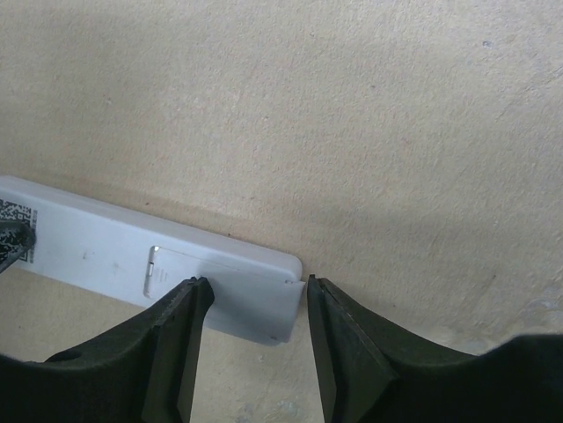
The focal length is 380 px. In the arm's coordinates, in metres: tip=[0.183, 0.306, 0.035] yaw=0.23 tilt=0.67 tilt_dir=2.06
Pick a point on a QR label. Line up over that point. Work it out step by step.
QR label: at (1, 209)
Going straight down, the gripper lands at: (256, 284)
Gap right in the picture: about -0.112 m
Gap up in the picture: about 0.026 m
Picture right, in the arm's axes = (cos(yaw), sin(yaw)) = (cos(0.23), sin(0.23)) = (0.974, 0.228)
Picture up, in the arm's axes = (-sin(yaw), cos(yaw)) = (-0.228, 0.974)
Move = gap right * picture right + gap up * picture up = -0.112 * (0.974, 0.228) + 0.026 * (-0.228, 0.974) = (-0.115, 0.000) m
Goal = tip + move = (0.183, 0.306) + (-0.115, 0.000) = (0.068, 0.306) m
Length of the move = sqrt((-0.115)^2 + 0.000^2) = 0.115 m
Lined up before the move (within 0.02 m)? 0.115 >= 0.02, so no
